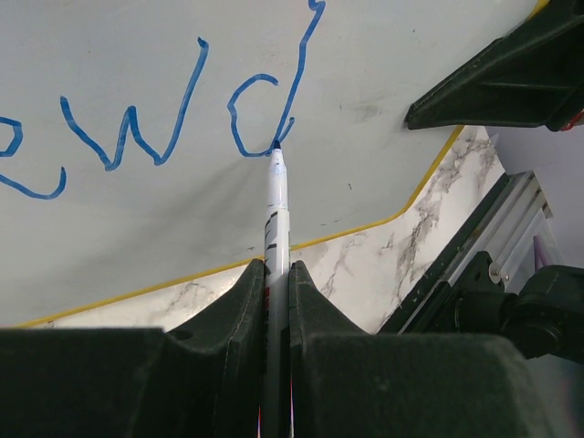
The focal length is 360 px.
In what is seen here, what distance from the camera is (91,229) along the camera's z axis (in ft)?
0.543

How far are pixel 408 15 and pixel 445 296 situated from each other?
14.65 inches

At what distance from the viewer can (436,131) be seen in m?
0.206

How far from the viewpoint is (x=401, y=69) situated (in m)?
0.156

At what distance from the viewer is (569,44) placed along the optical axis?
0.162 metres

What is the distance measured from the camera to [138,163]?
144 millimetres

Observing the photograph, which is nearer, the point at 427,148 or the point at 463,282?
the point at 427,148

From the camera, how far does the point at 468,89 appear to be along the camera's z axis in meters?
0.172

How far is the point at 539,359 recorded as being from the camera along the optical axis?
1.728 feet

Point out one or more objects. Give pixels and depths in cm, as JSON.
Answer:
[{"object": "slim white marker", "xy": [276, 204], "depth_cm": 14.1}]

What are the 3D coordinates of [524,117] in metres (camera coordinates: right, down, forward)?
(0.126, -0.058, 0.195)

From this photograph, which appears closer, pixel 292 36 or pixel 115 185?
pixel 292 36

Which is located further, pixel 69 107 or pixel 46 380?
pixel 69 107

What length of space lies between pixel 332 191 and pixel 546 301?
256mm

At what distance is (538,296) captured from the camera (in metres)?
0.339

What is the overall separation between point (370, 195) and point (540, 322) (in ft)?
0.746

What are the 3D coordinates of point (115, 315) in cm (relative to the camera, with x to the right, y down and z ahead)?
(-12.3, 6.3, 24.3)

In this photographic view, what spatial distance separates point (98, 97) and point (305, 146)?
91 millimetres
